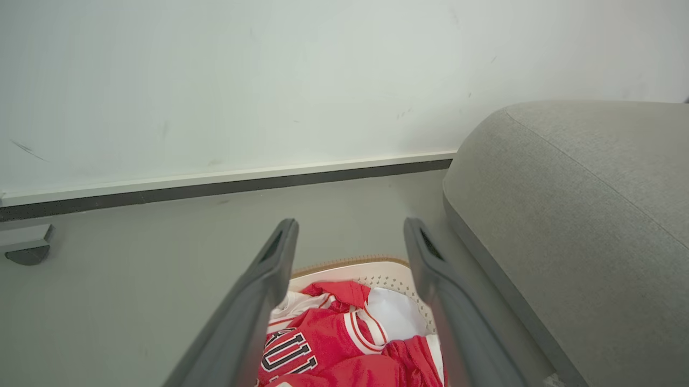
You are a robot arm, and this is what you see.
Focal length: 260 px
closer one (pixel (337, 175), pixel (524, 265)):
Pixel (524, 265).
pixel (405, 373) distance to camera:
348 mm.
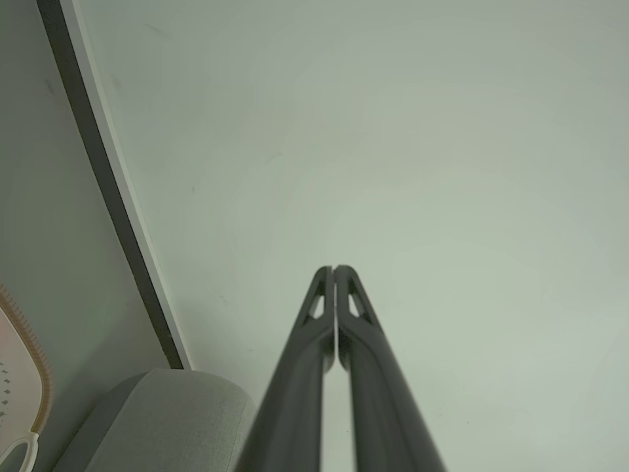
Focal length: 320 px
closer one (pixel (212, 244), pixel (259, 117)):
Pixel (259, 117).
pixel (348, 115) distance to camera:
585 mm.
